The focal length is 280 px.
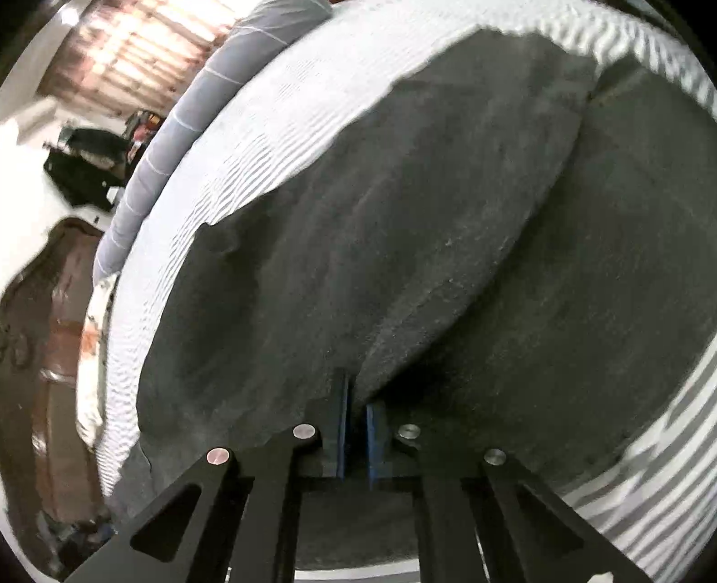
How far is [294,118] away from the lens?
0.282 metres

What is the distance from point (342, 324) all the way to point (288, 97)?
375 mm

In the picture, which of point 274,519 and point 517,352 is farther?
point 517,352

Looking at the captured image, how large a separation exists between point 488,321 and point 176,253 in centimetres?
42.5

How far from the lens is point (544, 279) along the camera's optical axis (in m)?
0.095

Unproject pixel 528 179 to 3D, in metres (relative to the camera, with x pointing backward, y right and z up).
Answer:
(-0.107, 0.080, 0.054)

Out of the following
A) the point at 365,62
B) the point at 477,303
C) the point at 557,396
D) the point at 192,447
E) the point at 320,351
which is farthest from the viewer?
the point at 365,62

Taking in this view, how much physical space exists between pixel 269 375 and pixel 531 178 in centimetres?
17.6

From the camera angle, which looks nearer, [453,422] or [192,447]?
[453,422]

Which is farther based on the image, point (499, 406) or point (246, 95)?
point (246, 95)

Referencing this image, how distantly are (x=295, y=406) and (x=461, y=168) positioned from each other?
0.152 metres

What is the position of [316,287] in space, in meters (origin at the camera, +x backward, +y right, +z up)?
(-0.152, -0.023, 0.002)

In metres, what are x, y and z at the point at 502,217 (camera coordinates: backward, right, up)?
(-0.108, 0.063, 0.033)

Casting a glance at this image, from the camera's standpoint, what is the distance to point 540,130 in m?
0.110

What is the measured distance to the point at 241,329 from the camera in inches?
6.87

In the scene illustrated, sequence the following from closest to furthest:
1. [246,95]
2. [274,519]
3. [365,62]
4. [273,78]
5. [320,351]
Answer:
[274,519] → [320,351] → [365,62] → [273,78] → [246,95]

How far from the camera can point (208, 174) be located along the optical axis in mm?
404

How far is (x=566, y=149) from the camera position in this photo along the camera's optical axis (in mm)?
98

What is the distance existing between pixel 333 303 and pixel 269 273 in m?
0.064

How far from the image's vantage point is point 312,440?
0.072 meters

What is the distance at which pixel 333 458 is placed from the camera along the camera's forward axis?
6.6cm

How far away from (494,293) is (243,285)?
15.7 centimetres

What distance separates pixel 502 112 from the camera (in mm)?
127
